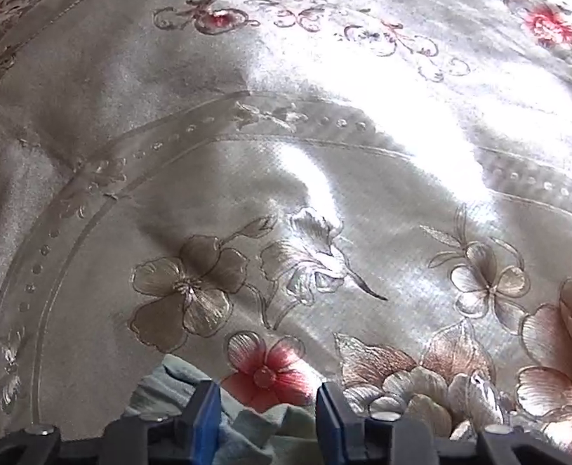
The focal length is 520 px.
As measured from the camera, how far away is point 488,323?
8.72 inches

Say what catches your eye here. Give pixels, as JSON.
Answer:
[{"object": "pants", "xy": [251, 435]}]

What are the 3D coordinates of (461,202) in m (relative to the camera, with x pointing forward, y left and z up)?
(0.257, -0.090, 0.016)

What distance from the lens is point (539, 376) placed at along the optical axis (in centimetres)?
20.8

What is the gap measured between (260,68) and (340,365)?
18.1 cm

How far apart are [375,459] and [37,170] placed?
254 mm

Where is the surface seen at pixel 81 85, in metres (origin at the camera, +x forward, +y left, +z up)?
(0.303, 0.127, 0.094)

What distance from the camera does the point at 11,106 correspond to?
30.6 centimetres

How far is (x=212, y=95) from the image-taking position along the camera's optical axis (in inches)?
11.30

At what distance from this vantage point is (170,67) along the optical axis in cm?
30.2

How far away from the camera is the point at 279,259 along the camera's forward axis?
0.230 metres

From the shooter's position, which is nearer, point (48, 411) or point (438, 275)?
point (48, 411)

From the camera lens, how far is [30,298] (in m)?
0.226

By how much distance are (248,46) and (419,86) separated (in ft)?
0.351

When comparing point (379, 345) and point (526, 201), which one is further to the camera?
point (526, 201)

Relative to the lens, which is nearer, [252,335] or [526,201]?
[252,335]

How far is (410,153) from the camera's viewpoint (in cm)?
27.3

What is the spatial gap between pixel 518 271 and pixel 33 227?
245 millimetres
